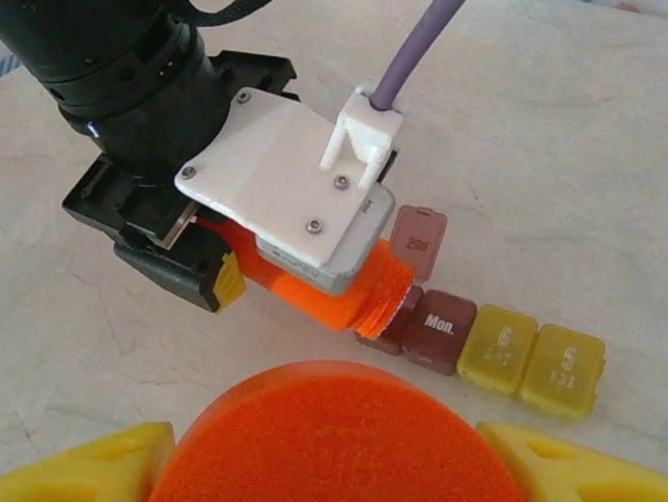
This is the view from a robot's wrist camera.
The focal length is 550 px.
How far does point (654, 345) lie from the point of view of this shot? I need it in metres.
~0.29 m
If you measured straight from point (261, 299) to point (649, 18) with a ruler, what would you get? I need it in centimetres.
~40 cm
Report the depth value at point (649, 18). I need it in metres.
~0.47 m
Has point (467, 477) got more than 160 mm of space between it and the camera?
no
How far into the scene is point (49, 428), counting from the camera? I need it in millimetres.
~296 mm
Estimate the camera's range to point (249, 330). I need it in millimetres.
~324 mm
